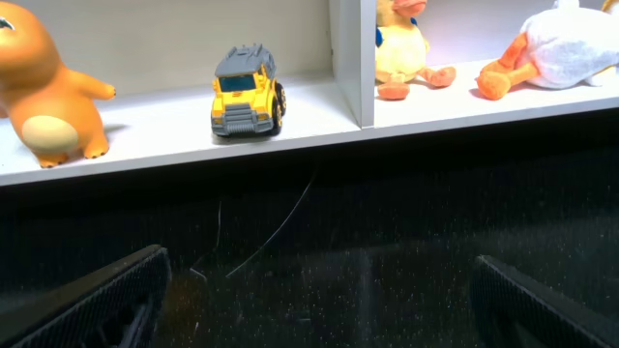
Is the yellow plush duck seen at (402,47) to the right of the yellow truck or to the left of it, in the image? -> right
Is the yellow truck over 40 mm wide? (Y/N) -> Y
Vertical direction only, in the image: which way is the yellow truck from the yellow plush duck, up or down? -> down
